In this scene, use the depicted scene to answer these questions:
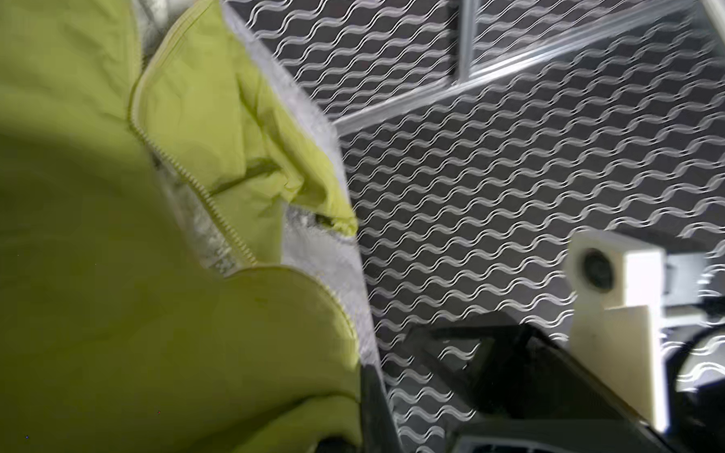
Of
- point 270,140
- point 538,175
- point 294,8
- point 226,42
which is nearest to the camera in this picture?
point 226,42

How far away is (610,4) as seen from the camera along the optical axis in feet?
1.944

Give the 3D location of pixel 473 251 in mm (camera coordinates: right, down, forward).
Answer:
(289, 59, 718)

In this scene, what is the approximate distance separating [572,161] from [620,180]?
0.104 m

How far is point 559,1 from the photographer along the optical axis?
55.7 centimetres

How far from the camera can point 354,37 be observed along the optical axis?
1.891ft

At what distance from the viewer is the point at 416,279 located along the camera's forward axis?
0.758m

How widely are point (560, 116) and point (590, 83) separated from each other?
104 millimetres

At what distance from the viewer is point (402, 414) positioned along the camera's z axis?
738 millimetres

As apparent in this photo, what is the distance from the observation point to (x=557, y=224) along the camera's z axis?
0.665m

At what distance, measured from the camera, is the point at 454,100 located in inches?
30.47

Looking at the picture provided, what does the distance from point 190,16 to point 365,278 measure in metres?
0.666

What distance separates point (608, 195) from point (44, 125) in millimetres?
906

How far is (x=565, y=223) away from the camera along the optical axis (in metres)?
0.659

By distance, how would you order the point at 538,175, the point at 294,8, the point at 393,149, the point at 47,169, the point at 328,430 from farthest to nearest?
the point at 393,149 > the point at 538,175 > the point at 294,8 > the point at 47,169 > the point at 328,430

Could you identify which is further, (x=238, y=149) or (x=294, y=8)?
(x=294, y=8)

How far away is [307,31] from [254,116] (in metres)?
0.314

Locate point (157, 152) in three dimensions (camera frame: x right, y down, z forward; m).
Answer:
(-0.160, -0.055, 0.210)

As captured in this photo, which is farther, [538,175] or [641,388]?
[538,175]

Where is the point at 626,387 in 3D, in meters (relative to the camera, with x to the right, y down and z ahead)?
(0.131, 0.074, 0.140)

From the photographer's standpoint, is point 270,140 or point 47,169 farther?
point 270,140

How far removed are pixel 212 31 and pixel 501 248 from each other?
0.707m

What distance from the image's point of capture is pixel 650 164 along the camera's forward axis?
0.620 m
